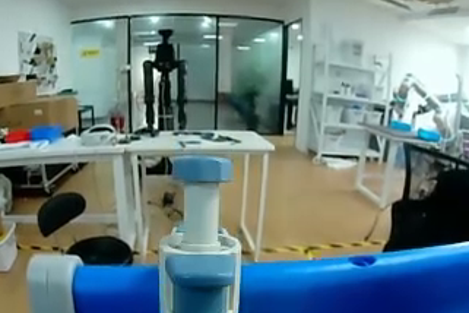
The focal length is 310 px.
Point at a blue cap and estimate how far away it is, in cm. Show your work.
Location: (192, 168)
Opposite edges: (173, 168), (231, 168)
Size in the image = 231 - 173 = 58 px
True size: about 1.8 cm
Distance = focal length * true size / size in the image = 310 * 1.8 / 58 = 9.6 cm
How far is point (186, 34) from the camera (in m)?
4.95
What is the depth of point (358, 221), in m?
2.43
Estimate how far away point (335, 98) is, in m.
3.92
